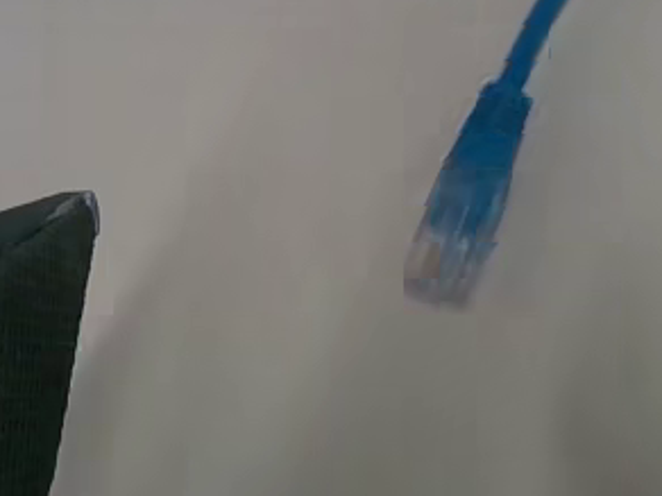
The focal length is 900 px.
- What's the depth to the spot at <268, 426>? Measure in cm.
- 14.2 cm
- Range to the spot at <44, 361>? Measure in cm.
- 8.7 cm
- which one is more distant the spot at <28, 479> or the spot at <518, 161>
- the spot at <518, 161>
